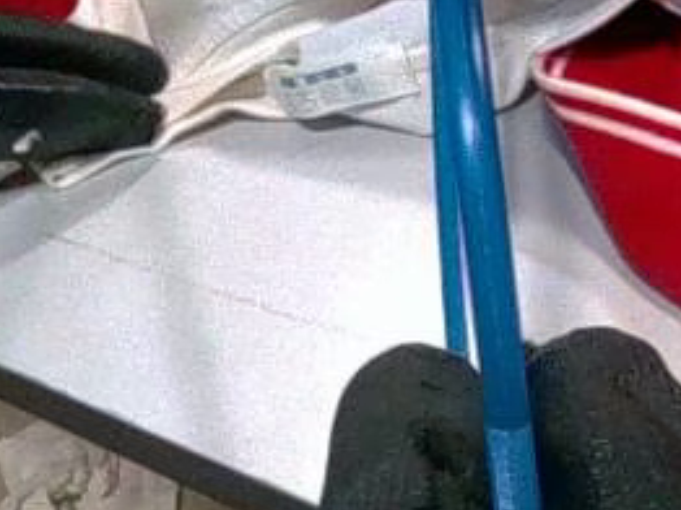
The spot at pixel (1, 209) — depth? Answer: about 30.6 cm
Tell me the distance between the camera and the spot at pixel (346, 173). Answer: about 27.6 cm
Are the camera and the spot at pixel (580, 349) less than 20 cm apart? Return a boolean. Answer: true
depth from camera for the spot at pixel (282, 214) Answer: about 27.0 cm
In this picture, how far from the camera is the spot at pixel (206, 472)? Answer: about 22.1 cm
From the camera, how far is the spot at pixel (313, 45)? Answer: about 26.7 cm
What's the straight distance from the spot at pixel (1, 209) over to the spot at pixel (580, 349)? Answer: about 24.7 cm
